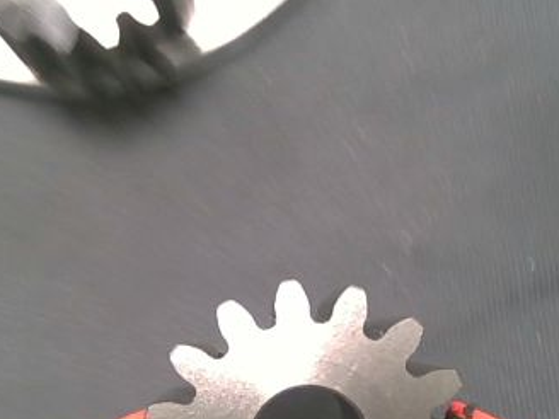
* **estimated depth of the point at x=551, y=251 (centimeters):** 14.1
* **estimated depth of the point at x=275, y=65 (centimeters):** 14.8
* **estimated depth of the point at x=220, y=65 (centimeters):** 14.8
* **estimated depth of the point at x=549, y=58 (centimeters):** 14.9
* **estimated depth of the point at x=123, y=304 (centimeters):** 13.8
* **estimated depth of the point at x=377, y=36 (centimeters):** 15.0
